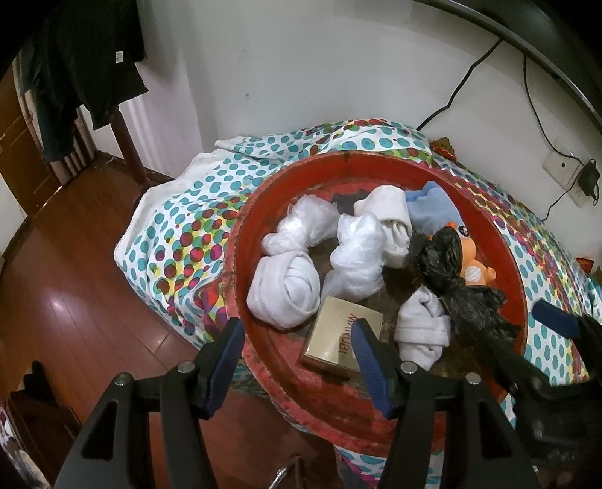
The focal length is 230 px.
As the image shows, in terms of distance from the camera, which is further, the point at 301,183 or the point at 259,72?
the point at 259,72

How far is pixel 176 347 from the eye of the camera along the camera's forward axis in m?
0.725

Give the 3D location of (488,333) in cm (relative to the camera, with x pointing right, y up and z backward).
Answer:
(13.2, -5.1, -11.2)

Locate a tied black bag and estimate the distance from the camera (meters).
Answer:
(447, 278), 0.153 meters

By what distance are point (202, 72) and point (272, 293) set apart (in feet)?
2.400

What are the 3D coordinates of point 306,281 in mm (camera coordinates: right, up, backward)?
(7, -15, -159)

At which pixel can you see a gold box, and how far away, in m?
(340, 340), 0.136 m

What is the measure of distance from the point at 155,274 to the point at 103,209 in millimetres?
1345

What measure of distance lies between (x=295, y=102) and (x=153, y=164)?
1031 mm

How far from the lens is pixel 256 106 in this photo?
53.0 centimetres

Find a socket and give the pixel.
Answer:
(564, 166)

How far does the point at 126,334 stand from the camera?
72.8cm

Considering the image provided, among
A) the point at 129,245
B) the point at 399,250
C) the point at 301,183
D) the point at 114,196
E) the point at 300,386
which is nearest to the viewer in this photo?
the point at 300,386

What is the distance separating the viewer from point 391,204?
196 millimetres

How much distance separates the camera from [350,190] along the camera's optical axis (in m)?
0.277

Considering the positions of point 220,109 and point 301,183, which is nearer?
point 301,183

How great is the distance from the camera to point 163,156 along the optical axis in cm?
95.4

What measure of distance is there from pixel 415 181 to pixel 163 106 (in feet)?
3.139

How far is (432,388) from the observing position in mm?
59

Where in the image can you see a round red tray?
(377, 409)

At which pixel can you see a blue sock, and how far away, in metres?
(431,211), 0.230 metres

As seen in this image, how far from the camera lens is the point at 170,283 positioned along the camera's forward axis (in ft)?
1.105
